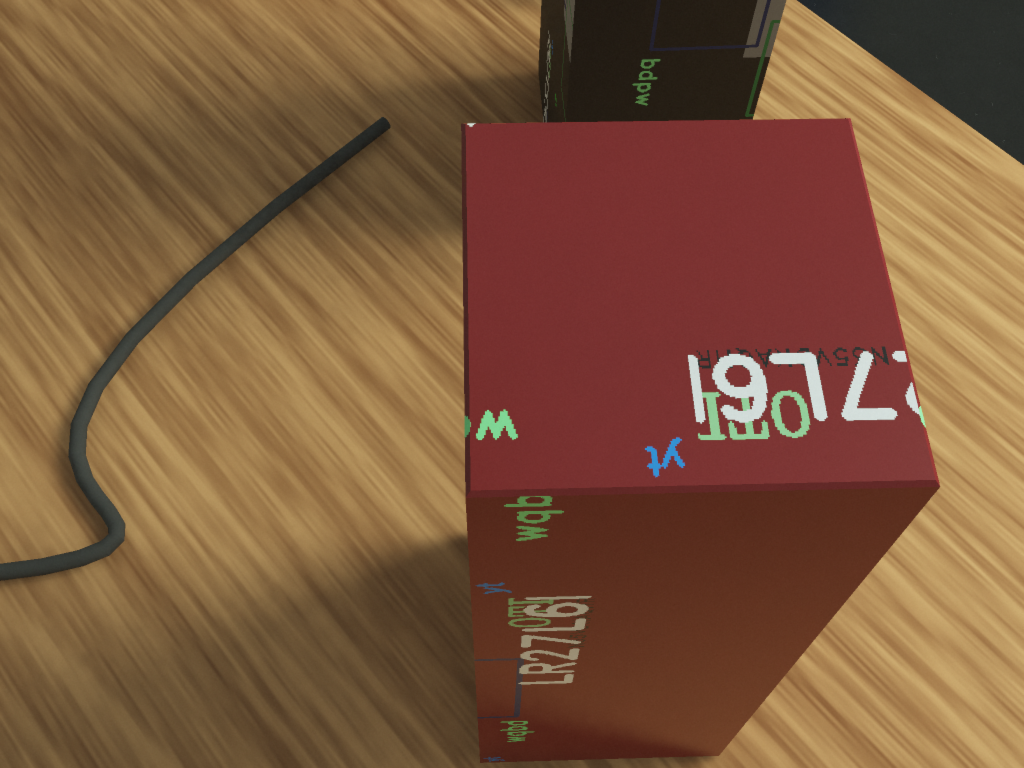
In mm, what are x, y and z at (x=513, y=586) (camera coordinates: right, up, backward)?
(0, -36, -197)

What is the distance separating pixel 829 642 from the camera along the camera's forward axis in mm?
347

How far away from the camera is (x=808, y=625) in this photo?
22.2 centimetres

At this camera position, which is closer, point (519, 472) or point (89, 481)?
point (519, 472)

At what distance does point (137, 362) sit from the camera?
1.291 feet

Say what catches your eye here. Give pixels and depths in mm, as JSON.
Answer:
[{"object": "box", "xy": [671, 423], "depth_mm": 169}]

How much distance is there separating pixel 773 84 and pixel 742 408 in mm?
329

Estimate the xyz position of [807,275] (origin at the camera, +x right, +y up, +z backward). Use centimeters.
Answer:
(4.8, 1.8, -18.3)

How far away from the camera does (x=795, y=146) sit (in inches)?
7.75

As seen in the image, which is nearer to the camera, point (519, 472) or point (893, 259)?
point (519, 472)

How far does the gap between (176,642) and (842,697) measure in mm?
204

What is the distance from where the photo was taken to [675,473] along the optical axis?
0.541 ft

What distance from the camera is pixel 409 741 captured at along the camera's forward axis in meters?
0.330

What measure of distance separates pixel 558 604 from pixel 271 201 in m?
0.264

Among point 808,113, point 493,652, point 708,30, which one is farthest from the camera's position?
point 808,113

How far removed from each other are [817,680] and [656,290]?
203 mm

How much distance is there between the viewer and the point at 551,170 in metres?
0.193

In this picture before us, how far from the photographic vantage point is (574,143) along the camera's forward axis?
197 mm
